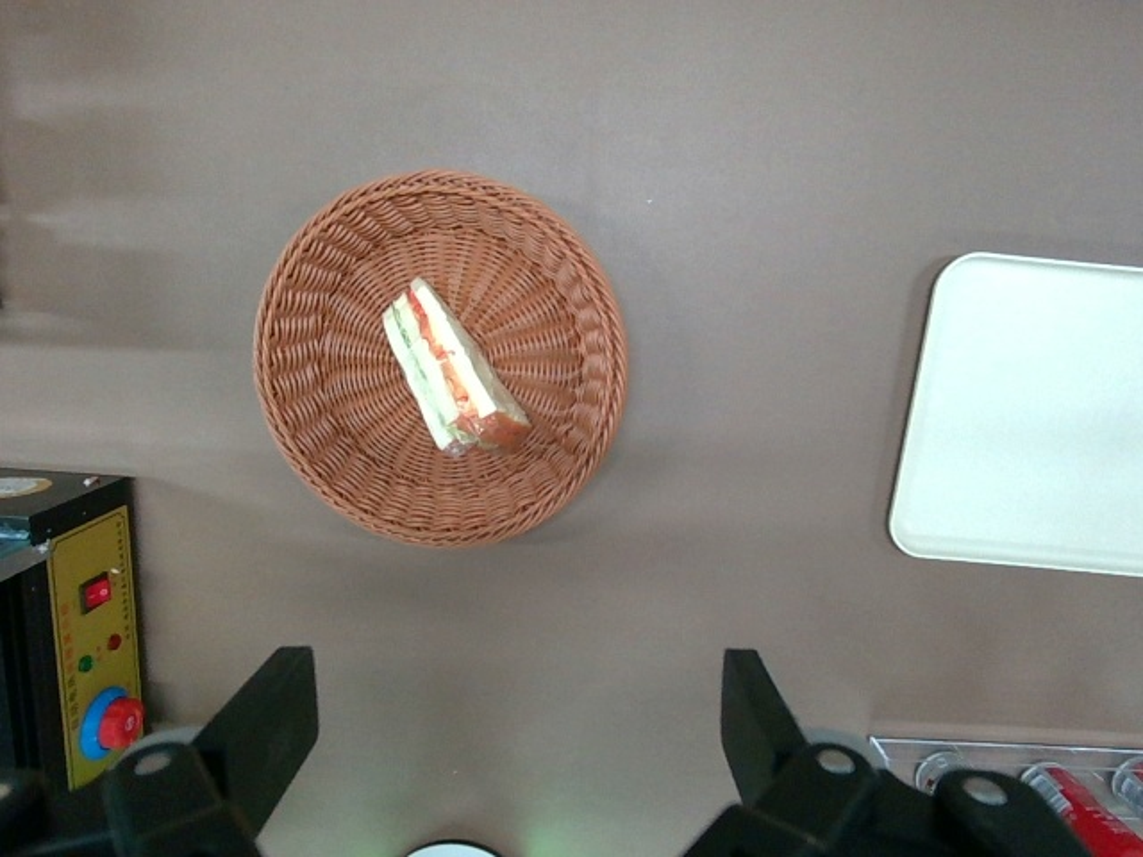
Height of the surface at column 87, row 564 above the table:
74 mm
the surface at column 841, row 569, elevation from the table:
0 mm
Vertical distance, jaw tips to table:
443 mm
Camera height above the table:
592 mm
